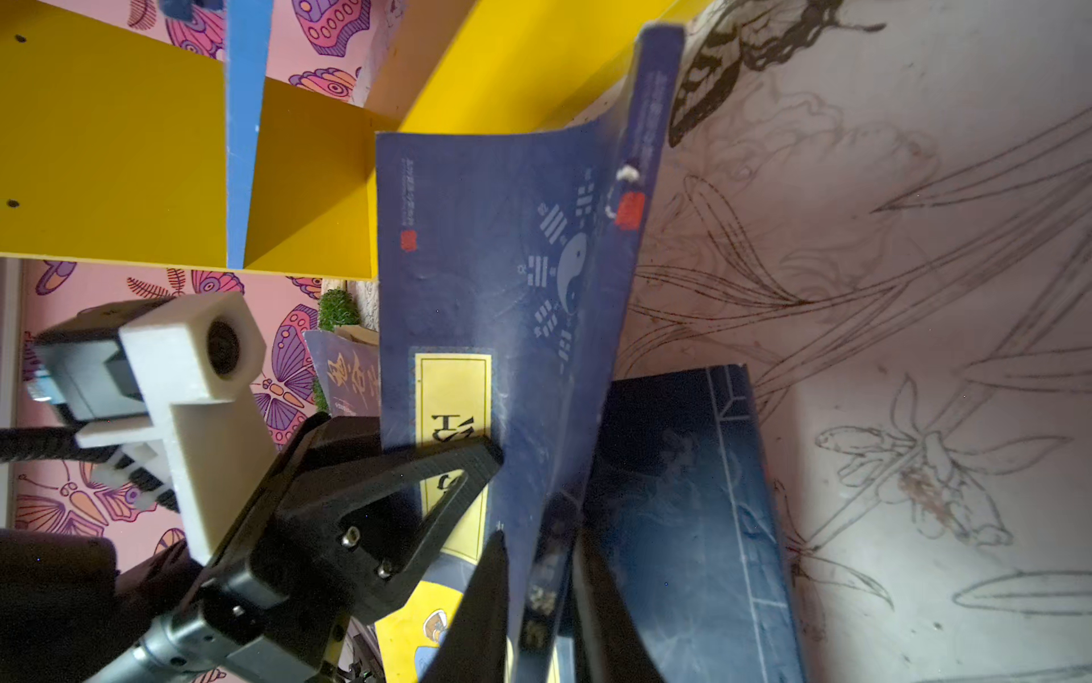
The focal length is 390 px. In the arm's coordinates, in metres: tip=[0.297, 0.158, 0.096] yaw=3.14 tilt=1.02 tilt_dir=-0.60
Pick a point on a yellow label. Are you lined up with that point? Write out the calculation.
Yellow label: at (453, 375)
Where the gripper would land if lowered straight down: (702, 482)
Offset right in the image: about -0.066 m
Offset up in the image: about 0.036 m
Image right, in the arm's axes = (cos(yaw), sin(yaw)) = (cos(3.14), sin(3.14)) = (-1.000, 0.002)
Image up, in the arm's axes = (-sin(yaw), cos(yaw)) = (-0.002, -1.000)
Move = offset right * image right + offset up * image up = -0.066 * (-1.000, 0.002) + 0.036 * (-0.002, -1.000) = (0.066, -0.036) m
Target = tip + move = (0.297, 0.158) + (0.066, -0.036) = (0.363, 0.122) m
Length of the move = sqrt(0.066^2 + (-0.036)^2) = 0.075 m
Lined up (within 0.02 m)? 0.075 >= 0.02, so no
